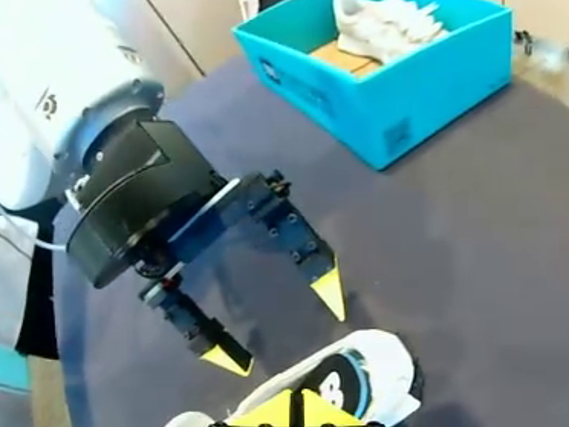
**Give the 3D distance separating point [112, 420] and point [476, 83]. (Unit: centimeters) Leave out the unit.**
72

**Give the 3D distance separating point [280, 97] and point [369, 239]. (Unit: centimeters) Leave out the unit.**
35

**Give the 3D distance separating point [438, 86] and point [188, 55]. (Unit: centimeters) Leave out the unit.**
176

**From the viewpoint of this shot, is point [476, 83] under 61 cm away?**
Yes

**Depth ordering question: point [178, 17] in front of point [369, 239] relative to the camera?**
No

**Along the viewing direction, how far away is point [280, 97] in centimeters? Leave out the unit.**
58

